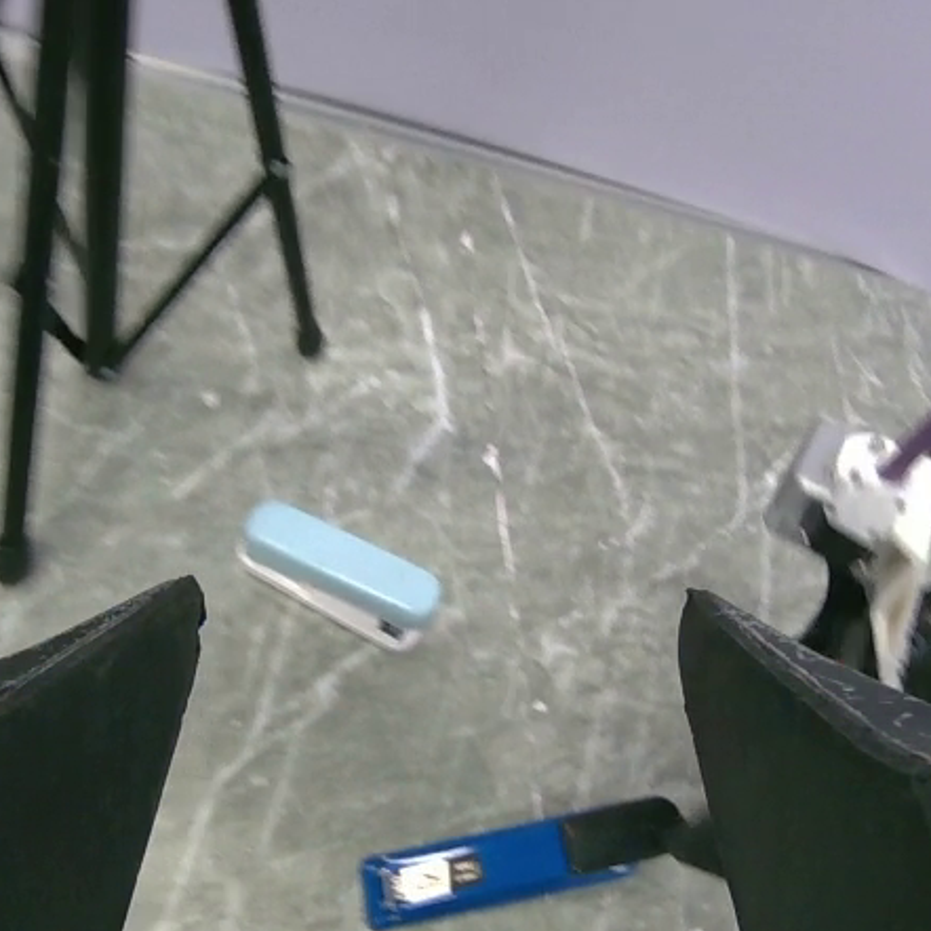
**Question:** How long is the blue stapler at (373, 592), measured along its longest visible side? (in cm)
**Answer:** 10.2 centimeters

**Question:** Is the black tripod at (106, 87) nearer to the camera than the blue stapler at (373, 592), or the other way round?
**Answer:** The black tripod

